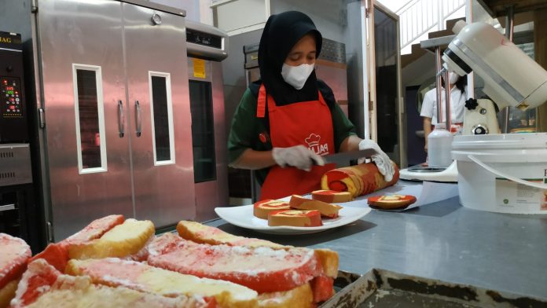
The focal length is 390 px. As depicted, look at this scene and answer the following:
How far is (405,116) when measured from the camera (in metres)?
7.19

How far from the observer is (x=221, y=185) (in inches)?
155

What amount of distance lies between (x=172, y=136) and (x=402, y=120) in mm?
3708

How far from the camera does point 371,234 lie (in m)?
1.04

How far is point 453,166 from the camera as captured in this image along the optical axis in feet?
6.44

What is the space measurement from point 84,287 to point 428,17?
27.3 feet

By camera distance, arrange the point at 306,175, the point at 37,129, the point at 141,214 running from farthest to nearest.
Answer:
the point at 141,214, the point at 37,129, the point at 306,175

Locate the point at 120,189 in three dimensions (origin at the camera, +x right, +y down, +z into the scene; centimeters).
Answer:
(-114, 27, 293)

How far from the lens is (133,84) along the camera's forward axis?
3.02m

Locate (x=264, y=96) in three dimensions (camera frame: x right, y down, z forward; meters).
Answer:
(-0.05, -0.32, 2.17)

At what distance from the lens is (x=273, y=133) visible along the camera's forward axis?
2203mm

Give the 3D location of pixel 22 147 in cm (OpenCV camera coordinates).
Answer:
(-158, -4, 247)

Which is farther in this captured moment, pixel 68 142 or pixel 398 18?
pixel 398 18

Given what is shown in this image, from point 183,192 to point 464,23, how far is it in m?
2.46

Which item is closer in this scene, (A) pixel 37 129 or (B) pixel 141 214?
(A) pixel 37 129

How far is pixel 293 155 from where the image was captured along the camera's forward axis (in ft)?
6.24

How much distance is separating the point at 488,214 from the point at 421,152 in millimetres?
6758

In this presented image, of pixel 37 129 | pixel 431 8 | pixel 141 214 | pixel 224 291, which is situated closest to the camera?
pixel 224 291

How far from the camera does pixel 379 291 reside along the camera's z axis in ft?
2.28

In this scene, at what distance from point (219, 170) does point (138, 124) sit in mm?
1117

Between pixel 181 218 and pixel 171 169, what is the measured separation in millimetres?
436

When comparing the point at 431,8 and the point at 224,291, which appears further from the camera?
the point at 431,8

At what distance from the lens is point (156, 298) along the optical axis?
1.55ft
